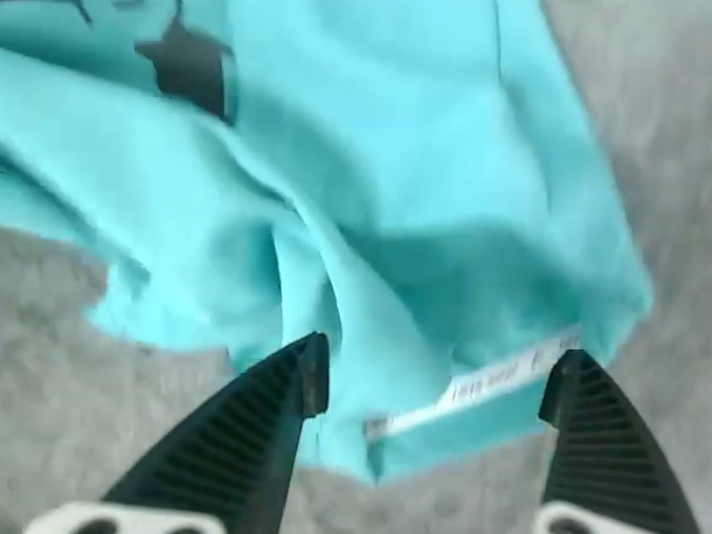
Would you say pixel column 221, row 268 lies more than 30 centimeters from where the camera is? True or false? false
For this image, determine the depth of pixel column 297, row 373. Answer in cm. 11.5
Using depth, how far is pixel column 52, row 507 from pixel column 603, row 310, in cm? 24.8
How far back is pixel column 52, row 507 relative to pixel column 603, row 310, as seen by the camera, in cm? 4.1
So how far away from us is pixel column 262, row 141 in this picture, in cm? 17.5
Camera distance of pixel column 268, row 291, in cm? 18.6
